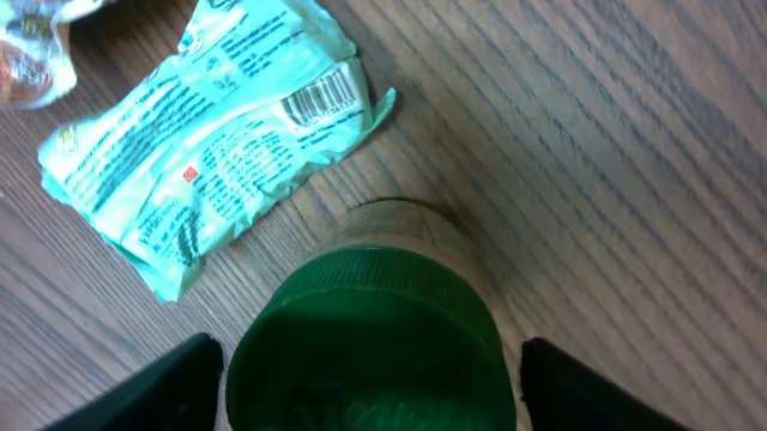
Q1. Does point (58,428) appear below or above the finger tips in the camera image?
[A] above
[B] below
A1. B

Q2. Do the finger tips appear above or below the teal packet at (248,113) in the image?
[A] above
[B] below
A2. B

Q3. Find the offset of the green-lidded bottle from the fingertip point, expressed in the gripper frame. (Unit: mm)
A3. Left: 2 mm, then up: 12 mm, then back: 11 mm.

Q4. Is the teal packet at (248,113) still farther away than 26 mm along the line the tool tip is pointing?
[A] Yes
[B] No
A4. A

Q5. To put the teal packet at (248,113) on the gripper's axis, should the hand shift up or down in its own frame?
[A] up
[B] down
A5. A

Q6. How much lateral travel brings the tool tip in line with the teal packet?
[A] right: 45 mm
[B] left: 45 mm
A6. B

